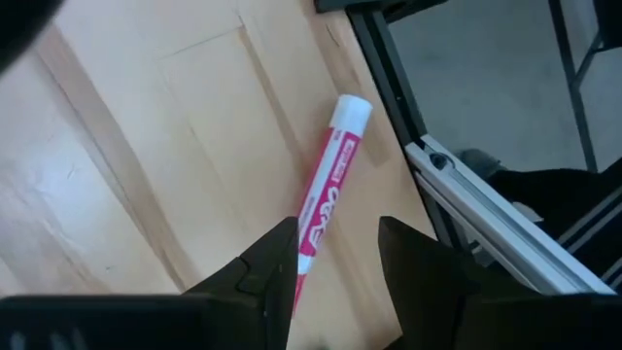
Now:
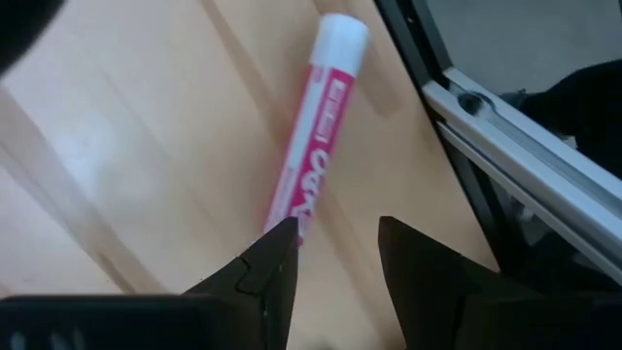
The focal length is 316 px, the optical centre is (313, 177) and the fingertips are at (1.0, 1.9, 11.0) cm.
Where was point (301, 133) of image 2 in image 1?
[321, 174]
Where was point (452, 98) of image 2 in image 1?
[425, 156]
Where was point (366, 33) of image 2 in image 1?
[371, 110]
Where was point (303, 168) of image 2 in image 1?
[321, 199]
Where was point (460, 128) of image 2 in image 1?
[429, 178]
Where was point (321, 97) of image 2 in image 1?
[338, 151]
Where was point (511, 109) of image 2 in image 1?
[466, 168]
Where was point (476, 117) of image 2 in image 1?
[441, 171]
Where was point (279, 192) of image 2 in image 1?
[302, 215]
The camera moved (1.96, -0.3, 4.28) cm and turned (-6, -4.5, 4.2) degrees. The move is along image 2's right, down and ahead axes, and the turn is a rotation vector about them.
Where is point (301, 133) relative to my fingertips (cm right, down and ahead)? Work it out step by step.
Match in image 1: (321, 174)
Lens distortion: small
With the camera's turn undone = (321, 174) rotated by (6, 4.5, -4.2) degrees = (345, 139)
Parallax in x = 345 - 301 = 44 px
Pixels from centre = 345 - 313 = 32 px
Depth = (focal length * move right - pixels from centre * move ahead) / parallax = (316 * 1.96 - 32 * 4.28) / 44 = (619.36 - 136.96) / 44 = 482.4 / 44 = 11.0 cm
Right of the camera = (x - centre x) * depth / focal length = (301 - 313) * 11.0 / 316 = -0.4 cm
Down from the camera = (y - centre y) * depth / focal length = (133 - 177) * 11.0 / 316 = -1.5 cm
Offset = (right, down, depth) - fingertips = (-0.4, -1.5, 11.0) - (1.0, 1.9, 11.0) = (-1.4, -3.4, 0.0) cm
Would the fingertips close on that exact spot? no
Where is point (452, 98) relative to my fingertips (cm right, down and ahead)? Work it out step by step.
Match in image 1: (425, 156)
Lens distortion: small
With the camera's turn undone = (425, 156) rotated by (6, 4.5, -4.2) degrees = (452, 112)
Parallax in y = 112 - 98 = 14 px
Pixels from centre = 112 - 177 = -65 px
Depth = (focal length * move down - pixels from centre * move ahead) / parallax = (316 * (-0.3) - (-65) * 4.28) / 14 = (-94.8 - (-278.2)) / 14 = 183.4 / 14 = 13.1 cm
Right of the camera = (x - centre x) * depth / focal length = (452 - 313) * 13.1 / 316 = 5.8 cm
Down from the camera = (y - centre y) * depth / focal length = (98 - 177) * 13.1 / 316 = -3.3 cm
Offset = (right, down, depth) - fingertips = (5.8, -3.3, 13.1) - (1.0, 1.9, 11.0) = (4.8, -5.2, 2.1) cm
Would the fingertips close on that exact spot? no
